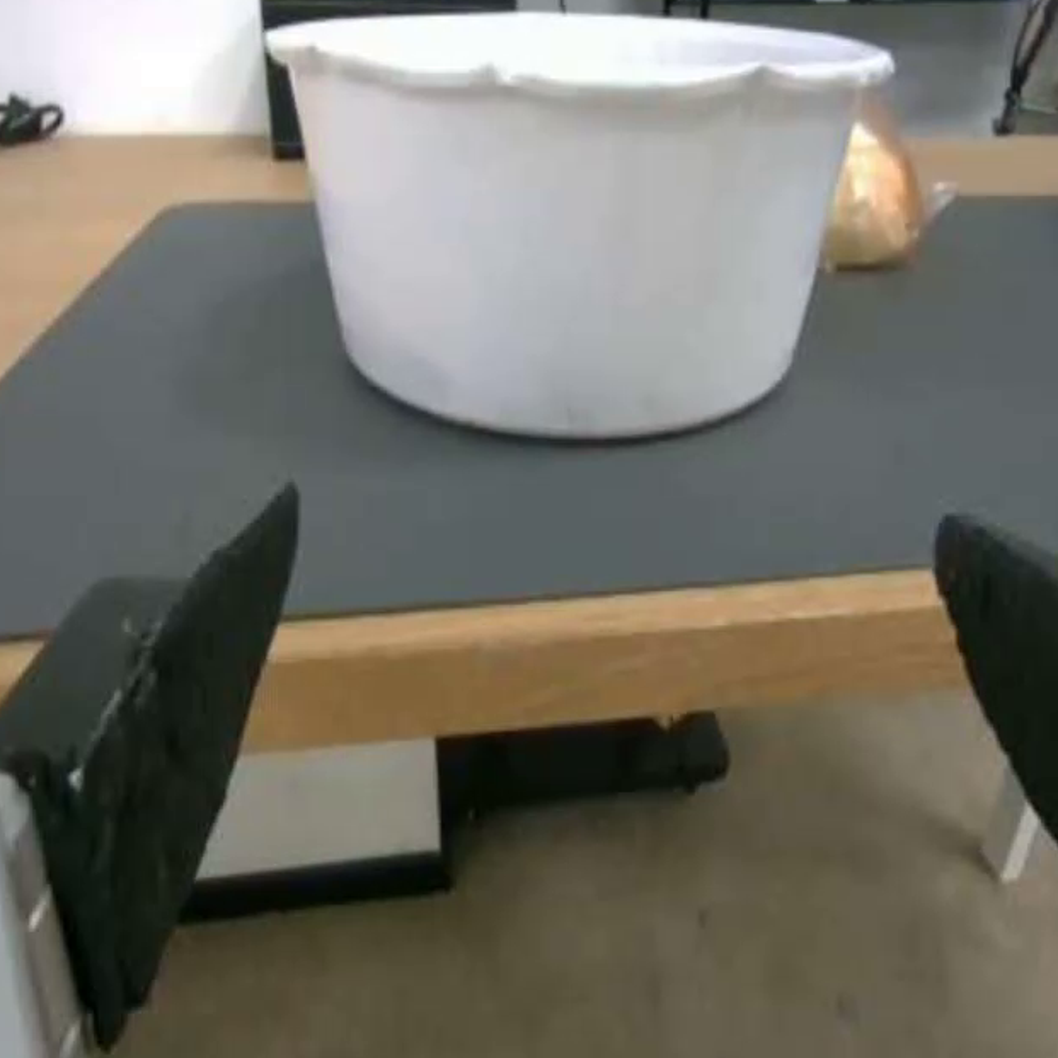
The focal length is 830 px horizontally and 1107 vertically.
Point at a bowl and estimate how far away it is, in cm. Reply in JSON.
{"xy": [576, 212], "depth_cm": 26.0}
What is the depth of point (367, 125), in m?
0.26
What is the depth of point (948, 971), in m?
1.09
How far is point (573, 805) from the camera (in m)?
1.28
